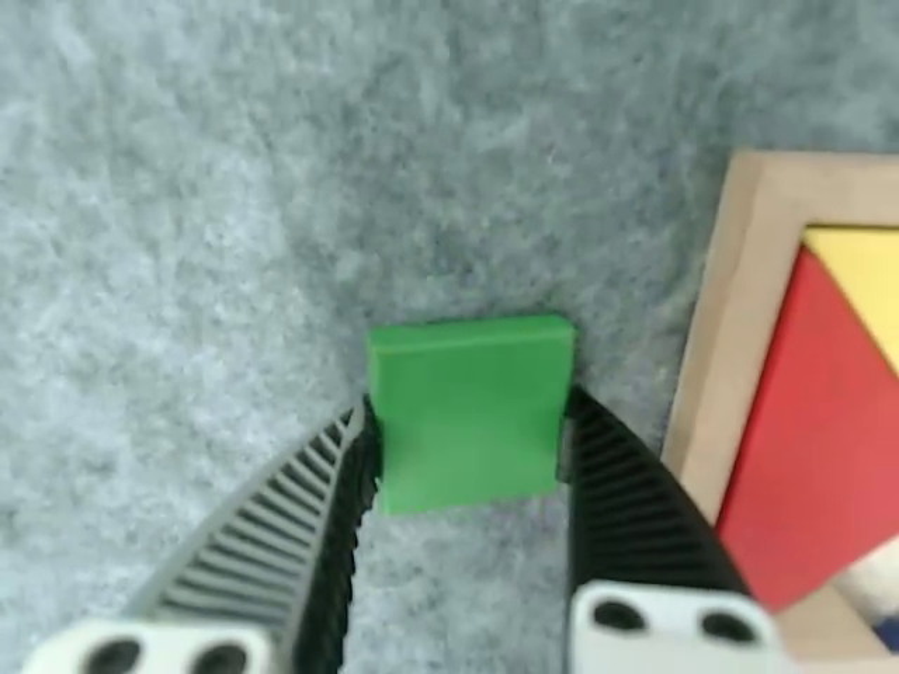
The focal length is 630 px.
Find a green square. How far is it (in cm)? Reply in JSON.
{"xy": [469, 393], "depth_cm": 11.2}
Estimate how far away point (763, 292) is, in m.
0.10
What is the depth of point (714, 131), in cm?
10.3
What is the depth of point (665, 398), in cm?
12.4
